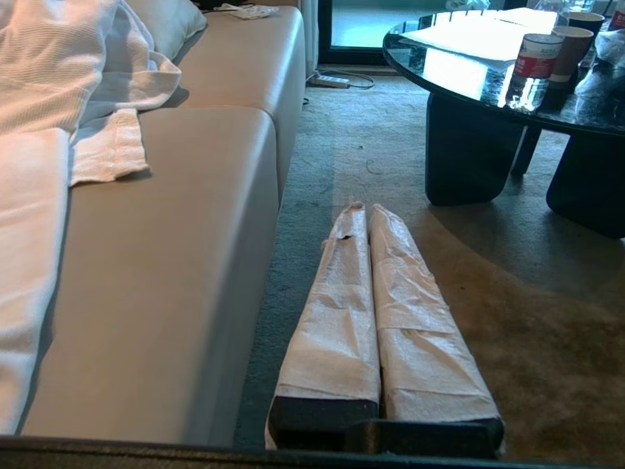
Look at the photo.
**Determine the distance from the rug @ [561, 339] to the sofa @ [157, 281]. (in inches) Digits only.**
32.9

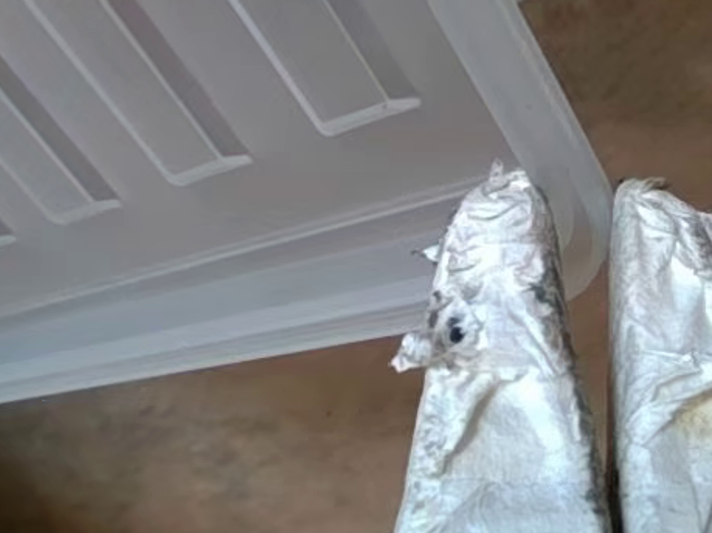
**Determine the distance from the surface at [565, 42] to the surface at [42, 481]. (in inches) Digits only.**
18.0

